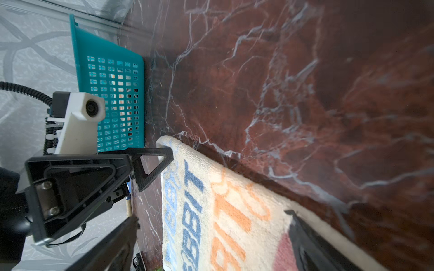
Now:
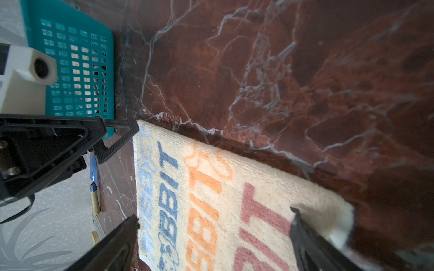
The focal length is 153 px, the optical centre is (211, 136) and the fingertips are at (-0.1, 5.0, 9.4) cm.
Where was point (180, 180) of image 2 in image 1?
[204, 204]
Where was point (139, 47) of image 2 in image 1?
[164, 70]
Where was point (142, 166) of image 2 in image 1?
[169, 180]
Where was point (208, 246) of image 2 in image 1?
out of view
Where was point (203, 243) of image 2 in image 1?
out of view
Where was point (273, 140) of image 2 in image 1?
[295, 168]
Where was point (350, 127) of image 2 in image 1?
[397, 161]
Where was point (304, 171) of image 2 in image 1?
[336, 211]
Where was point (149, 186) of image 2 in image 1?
[174, 201]
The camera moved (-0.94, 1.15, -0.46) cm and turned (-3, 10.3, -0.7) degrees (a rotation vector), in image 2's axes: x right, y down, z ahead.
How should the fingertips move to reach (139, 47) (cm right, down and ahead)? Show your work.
Match in image 1: (164, 70)
Lens distortion: small
Without the rotation = (164, 70) rotated by (3, -10.3, 0.7) degrees = (131, 54)
Parallax in x = 131 - 139 = -8 px, too small to triangulate
Depth by eye ≈ 21.9 cm
Right of the camera ≈ -10.3 cm
Down from the camera ≈ -11.9 cm
Offset = (right, down, depth) - fingertips = (-10.3, -11.9, 21.9) - (-0.1, 5.0, 9.4) = (-10.2, -16.9, 12.5) cm
Between the fingers? no
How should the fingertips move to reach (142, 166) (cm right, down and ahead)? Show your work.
Match in image 1: (169, 180)
Lens distortion: small, but non-square pixels can throw off triangulation
Depth by eye ≈ 24.1 cm
Right of the camera ≈ -10.7 cm
Down from the camera ≈ 4.5 cm
Offset = (right, down, depth) - fingertips = (-10.7, 4.5, 24.1) - (-0.1, 5.0, 9.4) = (-10.6, -0.5, 14.7) cm
Between the fingers? no
